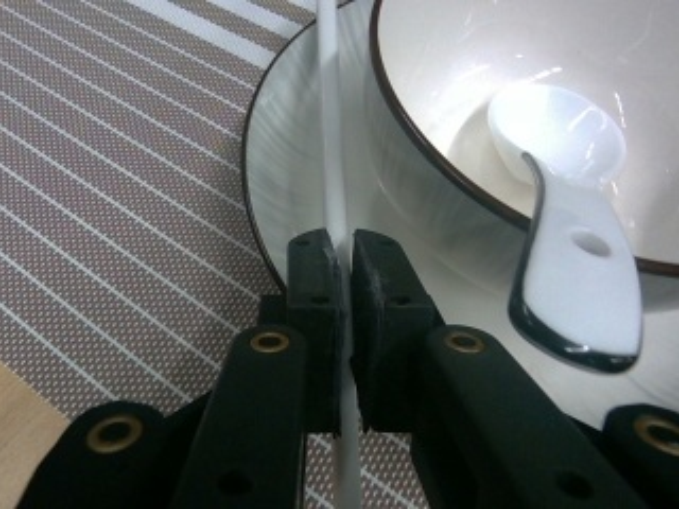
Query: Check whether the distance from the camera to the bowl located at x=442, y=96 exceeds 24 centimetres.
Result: no
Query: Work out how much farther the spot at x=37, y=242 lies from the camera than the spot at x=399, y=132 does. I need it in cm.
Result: That's about 5.8 centimetres.
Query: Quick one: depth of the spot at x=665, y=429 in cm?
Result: About 6.1 centimetres.
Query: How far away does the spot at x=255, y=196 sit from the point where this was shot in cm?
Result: Looks like 13.3 centimetres.
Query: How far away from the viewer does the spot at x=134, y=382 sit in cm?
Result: Estimated at 13.6 centimetres.
